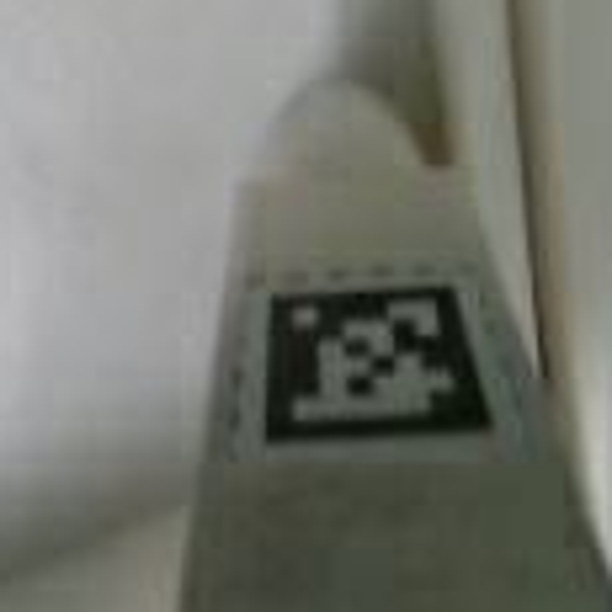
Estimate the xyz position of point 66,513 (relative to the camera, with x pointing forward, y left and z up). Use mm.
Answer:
(153, 43, -21)

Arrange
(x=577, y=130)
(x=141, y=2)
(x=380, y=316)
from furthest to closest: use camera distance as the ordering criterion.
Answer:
1. (x=141, y=2)
2. (x=577, y=130)
3. (x=380, y=316)

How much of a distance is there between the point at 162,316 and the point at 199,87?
2.4 cm

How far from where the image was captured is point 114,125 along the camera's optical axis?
0.14 metres

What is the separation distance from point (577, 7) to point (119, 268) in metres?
0.08

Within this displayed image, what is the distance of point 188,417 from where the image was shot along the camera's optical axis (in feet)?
0.49

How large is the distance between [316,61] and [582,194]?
0.04 metres

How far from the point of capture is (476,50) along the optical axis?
11.0 centimetres

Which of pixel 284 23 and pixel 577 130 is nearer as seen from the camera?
pixel 577 130

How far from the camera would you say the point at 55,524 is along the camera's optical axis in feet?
0.50

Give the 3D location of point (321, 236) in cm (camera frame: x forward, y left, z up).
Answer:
(9.9, -0.2, 0.5)

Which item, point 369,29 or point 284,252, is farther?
point 369,29

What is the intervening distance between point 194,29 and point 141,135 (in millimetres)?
14

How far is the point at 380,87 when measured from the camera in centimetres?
13.8

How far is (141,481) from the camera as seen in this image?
152 millimetres

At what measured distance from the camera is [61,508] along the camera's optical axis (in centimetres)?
15.3

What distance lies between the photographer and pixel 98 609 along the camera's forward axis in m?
0.14

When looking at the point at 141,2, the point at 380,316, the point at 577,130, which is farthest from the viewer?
the point at 141,2

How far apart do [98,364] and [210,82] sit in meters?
0.04

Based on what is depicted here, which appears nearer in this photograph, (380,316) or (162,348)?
(380,316)

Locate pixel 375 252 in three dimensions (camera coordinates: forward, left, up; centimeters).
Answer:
(9.6, -0.8, 0.3)

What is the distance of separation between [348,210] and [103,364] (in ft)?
0.20

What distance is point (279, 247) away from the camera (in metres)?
0.10
